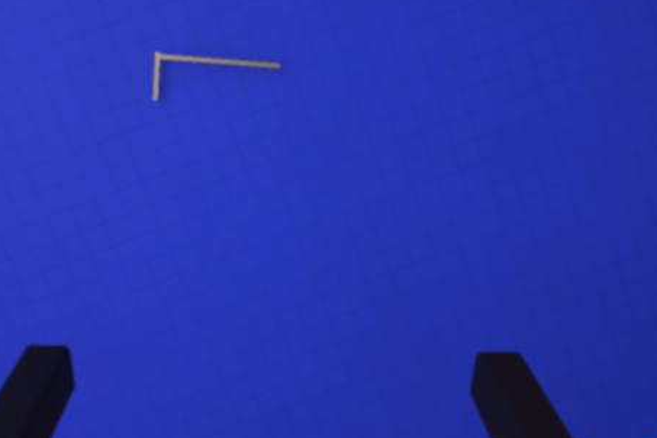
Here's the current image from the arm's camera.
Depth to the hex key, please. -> roughly 9.0 inches
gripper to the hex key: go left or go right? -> left
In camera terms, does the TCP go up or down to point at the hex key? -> up
